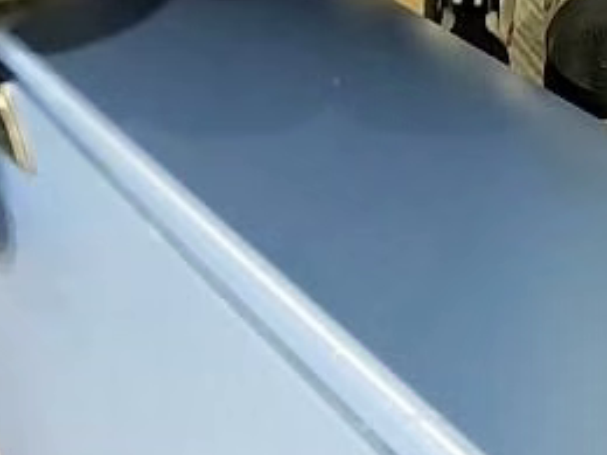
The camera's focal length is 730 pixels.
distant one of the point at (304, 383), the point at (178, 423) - The point at (178, 423)
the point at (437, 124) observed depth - 8.1 cm
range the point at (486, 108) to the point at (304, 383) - 3.8 cm
